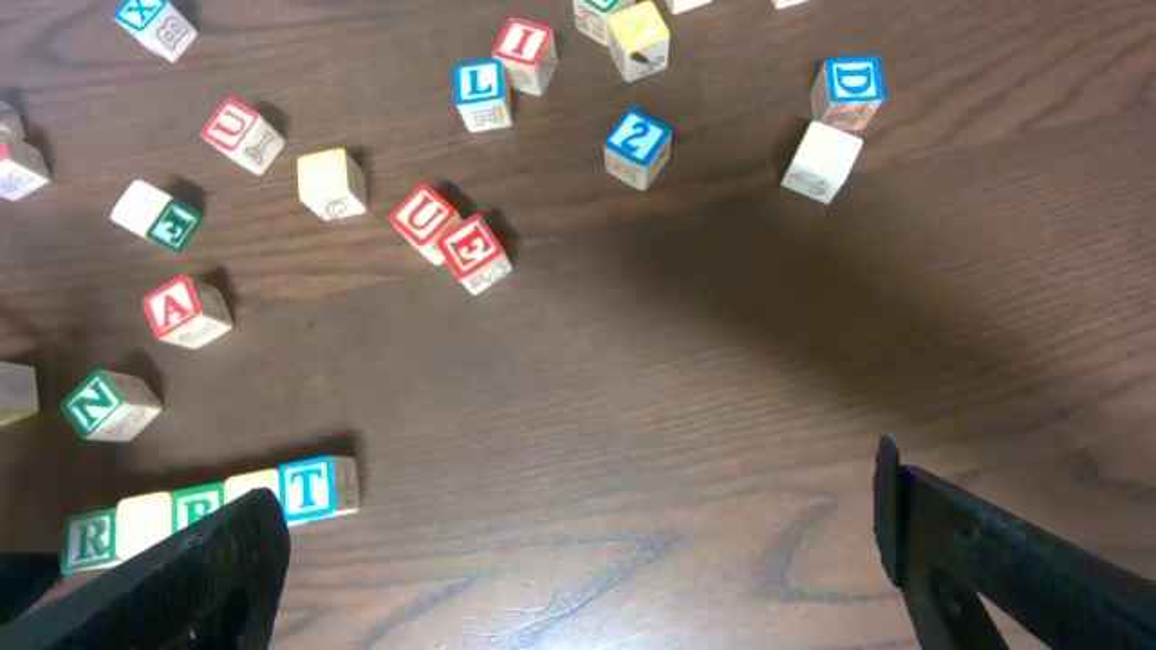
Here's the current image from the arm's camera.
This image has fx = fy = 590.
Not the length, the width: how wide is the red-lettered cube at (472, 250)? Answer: 2.9 cm
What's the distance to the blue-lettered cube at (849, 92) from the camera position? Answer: 33.4 cm
